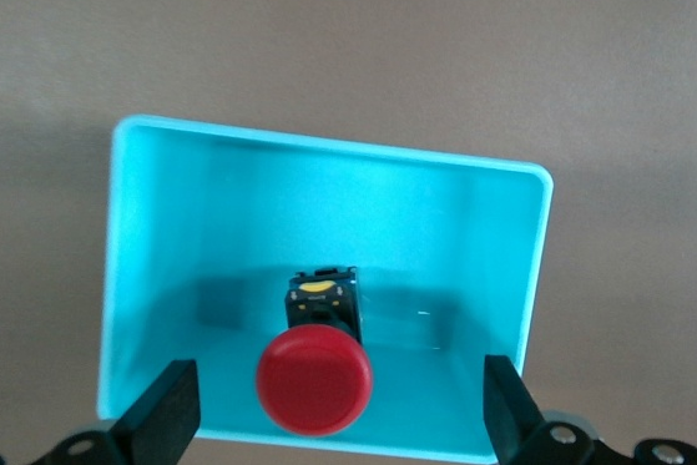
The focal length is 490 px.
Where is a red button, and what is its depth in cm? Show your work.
Position in the image: (313, 370)
Opposite edges: (274, 420), (354, 339)
Size in pixels = √((354 - 274)² + (420 - 339)²) = 114 px
True size ≈ 3.7 cm
Depth = focal length × true size / size in pixels = 490 × 3.7 / 114 = 15.9 cm
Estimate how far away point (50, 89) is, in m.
0.217
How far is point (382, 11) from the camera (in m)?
0.219
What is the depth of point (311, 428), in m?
0.157
